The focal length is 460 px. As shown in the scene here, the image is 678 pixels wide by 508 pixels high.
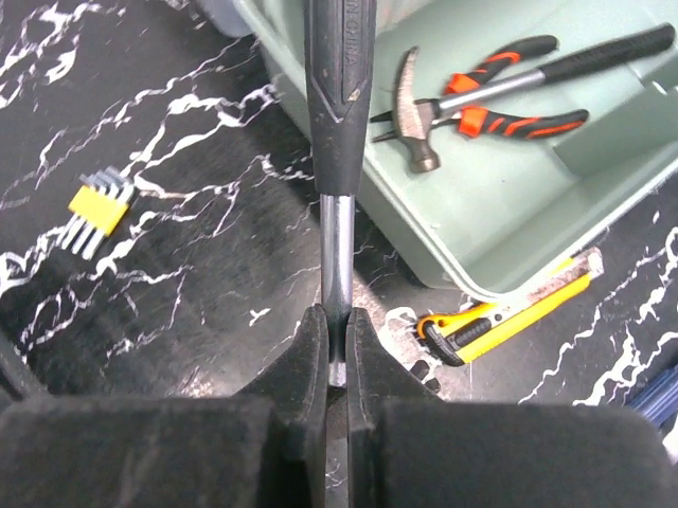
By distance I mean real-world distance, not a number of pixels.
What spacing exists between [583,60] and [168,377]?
371 millimetres

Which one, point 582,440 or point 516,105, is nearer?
point 582,440

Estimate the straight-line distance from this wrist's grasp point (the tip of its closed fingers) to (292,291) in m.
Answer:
0.17

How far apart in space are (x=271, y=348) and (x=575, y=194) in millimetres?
231

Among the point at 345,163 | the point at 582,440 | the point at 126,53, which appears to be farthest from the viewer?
the point at 126,53

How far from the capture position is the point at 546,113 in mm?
349

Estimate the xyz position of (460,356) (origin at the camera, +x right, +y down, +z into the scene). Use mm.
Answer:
(80, 68, 302)

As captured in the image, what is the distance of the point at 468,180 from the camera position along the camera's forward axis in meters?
0.34

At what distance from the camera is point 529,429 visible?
0.03 m

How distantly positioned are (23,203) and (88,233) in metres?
0.05

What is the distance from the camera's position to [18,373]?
0.960ft

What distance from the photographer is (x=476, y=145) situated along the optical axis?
33.9 centimetres

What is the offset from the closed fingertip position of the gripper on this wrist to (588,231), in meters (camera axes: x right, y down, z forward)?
(0.129, -0.030, 0.075)

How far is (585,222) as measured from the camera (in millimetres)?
239

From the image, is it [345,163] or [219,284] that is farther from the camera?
[219,284]

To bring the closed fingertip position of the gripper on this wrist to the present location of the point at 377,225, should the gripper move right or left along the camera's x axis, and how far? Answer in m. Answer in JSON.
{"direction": "right", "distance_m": 0.032}

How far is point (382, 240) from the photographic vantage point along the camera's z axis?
1.072ft

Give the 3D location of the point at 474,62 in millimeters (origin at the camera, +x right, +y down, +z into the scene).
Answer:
(104, -147, 351)

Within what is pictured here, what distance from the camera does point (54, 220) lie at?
30.8 centimetres

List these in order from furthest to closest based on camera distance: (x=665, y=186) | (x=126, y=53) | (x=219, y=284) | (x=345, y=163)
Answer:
(x=665, y=186) > (x=126, y=53) > (x=219, y=284) > (x=345, y=163)

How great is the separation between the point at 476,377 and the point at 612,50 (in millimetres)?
267

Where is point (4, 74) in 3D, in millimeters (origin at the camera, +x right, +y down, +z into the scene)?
(-233, -125, 322)

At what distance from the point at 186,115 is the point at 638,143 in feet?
0.98

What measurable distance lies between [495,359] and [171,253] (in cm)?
23.5

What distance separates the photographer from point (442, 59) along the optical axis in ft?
1.15

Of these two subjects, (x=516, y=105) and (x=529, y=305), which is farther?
(x=516, y=105)

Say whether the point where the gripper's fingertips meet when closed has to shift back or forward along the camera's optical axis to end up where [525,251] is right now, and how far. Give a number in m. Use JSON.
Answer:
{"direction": "forward", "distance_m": 0.107}
